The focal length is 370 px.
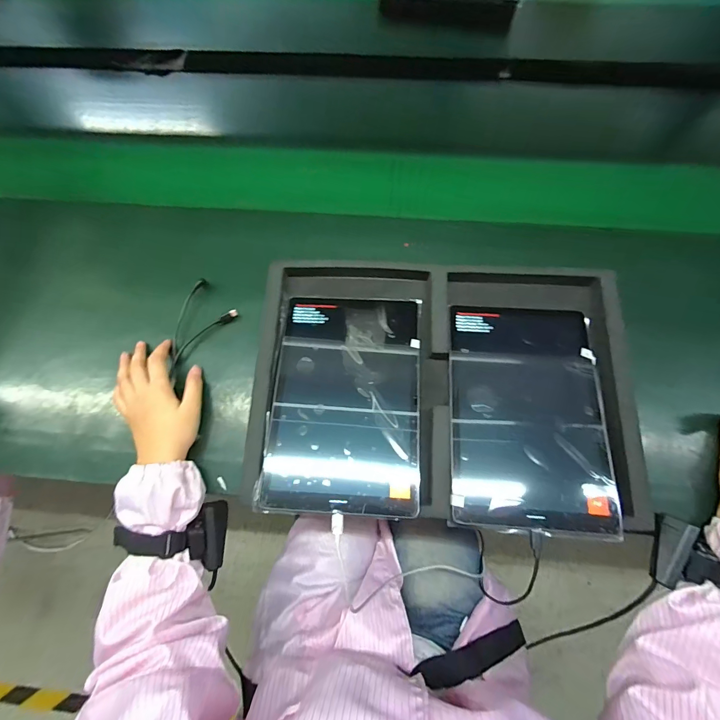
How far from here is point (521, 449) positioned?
1.319 ft

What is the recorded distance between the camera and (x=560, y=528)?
1.228 ft

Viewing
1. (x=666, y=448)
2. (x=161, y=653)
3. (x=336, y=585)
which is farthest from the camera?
(x=336, y=585)

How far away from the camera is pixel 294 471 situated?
40.0 centimetres

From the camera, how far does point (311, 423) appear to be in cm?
41.7

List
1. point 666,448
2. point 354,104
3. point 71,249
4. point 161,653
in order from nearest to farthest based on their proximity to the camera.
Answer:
point 161,653 → point 666,448 → point 71,249 → point 354,104

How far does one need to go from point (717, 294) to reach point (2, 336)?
4.450 ft

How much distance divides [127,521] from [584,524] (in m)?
0.47

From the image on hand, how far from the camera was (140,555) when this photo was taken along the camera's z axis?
0.38m

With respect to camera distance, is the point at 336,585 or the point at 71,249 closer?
the point at 336,585

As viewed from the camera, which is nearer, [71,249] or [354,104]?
[71,249]

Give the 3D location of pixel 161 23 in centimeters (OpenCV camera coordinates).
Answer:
(-55.2, -93.7, 103.3)

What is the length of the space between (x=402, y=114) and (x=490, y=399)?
3.080 ft

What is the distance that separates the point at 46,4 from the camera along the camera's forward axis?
847 millimetres

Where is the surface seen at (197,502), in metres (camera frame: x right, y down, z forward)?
(-0.175, 0.154, 0.401)

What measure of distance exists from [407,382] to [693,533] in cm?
32.6

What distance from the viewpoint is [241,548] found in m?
1.06

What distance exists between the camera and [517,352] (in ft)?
1.48

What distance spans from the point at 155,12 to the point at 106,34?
144 millimetres

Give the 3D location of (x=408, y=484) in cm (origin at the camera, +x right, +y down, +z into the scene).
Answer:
(5.1, 13.1, 39.1)

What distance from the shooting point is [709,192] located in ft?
2.67

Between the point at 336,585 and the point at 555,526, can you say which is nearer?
the point at 555,526

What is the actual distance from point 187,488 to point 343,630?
0.831ft
